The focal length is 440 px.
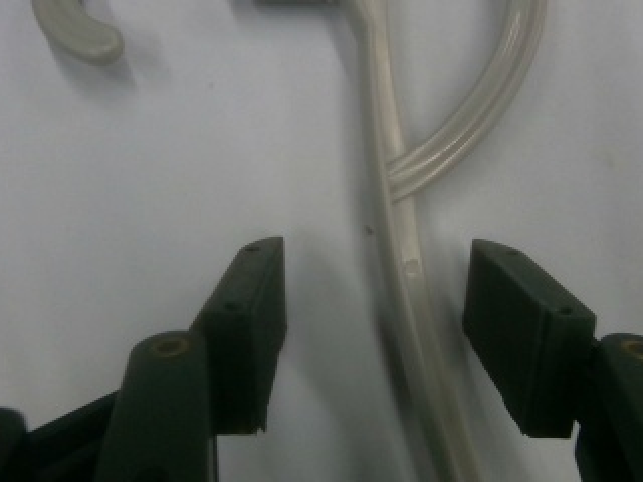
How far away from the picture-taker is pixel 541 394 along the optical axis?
6.8cm

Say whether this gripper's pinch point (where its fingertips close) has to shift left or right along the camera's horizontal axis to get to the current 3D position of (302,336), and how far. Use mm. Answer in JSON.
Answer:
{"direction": "left", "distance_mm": 18}

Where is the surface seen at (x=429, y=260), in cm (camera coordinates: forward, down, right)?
(11.0, 0.5, 2.7)

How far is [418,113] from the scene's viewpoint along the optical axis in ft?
0.381

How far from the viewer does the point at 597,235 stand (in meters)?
0.108

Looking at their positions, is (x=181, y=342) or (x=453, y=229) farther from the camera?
(x=453, y=229)

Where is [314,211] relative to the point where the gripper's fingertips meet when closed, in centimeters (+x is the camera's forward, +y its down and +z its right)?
(0.2, -1.4, -1.5)

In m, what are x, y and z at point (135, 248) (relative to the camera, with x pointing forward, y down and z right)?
(0.115, 0.002, -0.048)

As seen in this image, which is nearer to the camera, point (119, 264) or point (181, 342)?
point (181, 342)

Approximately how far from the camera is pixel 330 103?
11.8 centimetres

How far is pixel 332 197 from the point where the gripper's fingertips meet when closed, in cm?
2.0

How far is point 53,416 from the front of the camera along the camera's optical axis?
109 mm

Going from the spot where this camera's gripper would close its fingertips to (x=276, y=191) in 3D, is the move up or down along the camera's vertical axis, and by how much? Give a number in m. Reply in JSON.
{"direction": "up", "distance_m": 0.019}

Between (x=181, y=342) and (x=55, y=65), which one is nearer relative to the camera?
(x=181, y=342)

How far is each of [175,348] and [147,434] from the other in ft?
0.053

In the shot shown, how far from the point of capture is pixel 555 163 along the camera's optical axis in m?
0.112

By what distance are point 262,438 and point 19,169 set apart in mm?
96

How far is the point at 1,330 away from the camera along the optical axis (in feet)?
0.373

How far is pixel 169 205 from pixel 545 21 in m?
0.115

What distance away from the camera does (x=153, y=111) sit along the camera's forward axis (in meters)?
0.121

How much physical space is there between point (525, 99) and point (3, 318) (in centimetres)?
14.8

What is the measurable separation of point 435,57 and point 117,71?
8.8 centimetres

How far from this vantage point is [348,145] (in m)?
0.116

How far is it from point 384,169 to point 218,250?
0.156ft

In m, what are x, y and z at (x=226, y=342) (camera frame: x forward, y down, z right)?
(0.068, 0.016, -0.015)
